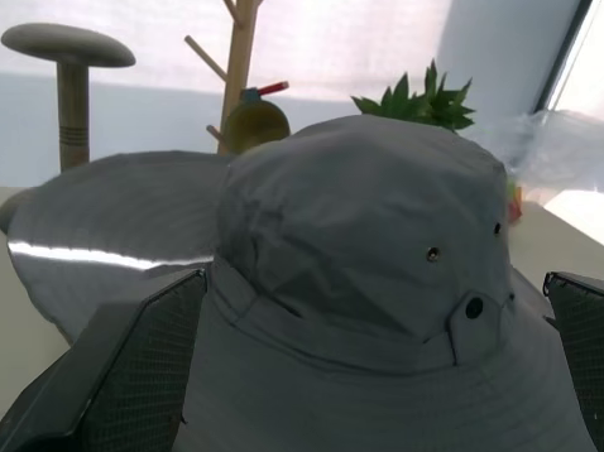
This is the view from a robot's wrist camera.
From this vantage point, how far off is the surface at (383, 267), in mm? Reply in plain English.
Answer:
Estimated at 167mm.
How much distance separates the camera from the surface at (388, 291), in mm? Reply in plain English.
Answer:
It's about 167mm away.
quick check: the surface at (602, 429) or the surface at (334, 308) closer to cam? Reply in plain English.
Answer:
I'd say the surface at (602, 429).
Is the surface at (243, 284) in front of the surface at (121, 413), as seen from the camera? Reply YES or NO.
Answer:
NO.
